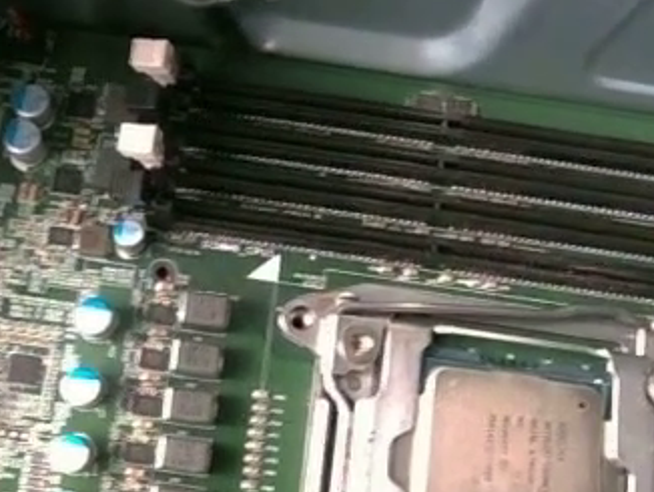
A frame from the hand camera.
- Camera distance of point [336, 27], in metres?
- About 0.191m
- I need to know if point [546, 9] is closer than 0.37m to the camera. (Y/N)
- Y
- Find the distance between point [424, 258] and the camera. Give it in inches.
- About 7.3in
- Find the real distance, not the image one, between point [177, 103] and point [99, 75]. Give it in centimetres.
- About 2.6cm
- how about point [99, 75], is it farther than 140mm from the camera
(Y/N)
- Y
